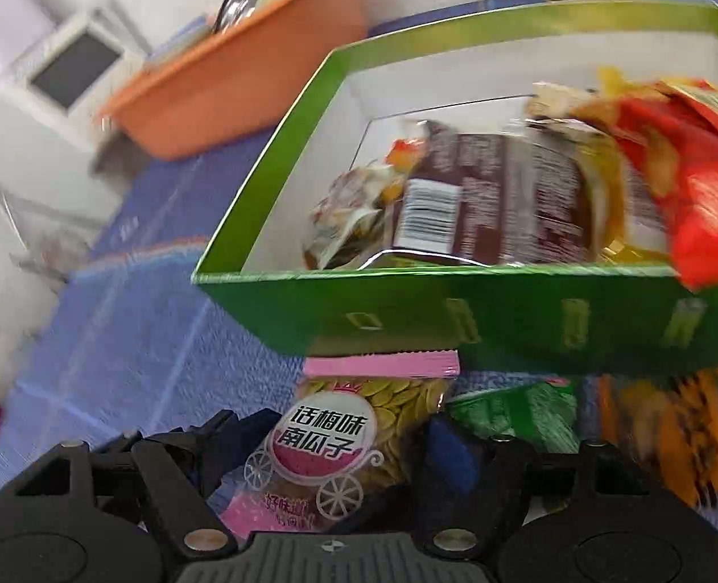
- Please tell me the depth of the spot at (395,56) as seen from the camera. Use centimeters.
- 27.0 centimeters
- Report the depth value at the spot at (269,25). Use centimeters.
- 29.5 centimeters
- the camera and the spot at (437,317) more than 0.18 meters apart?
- no
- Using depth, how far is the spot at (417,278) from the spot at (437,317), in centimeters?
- 2.0 centimeters
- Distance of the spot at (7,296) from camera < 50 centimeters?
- no
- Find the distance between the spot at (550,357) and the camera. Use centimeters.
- 13.8 centimeters
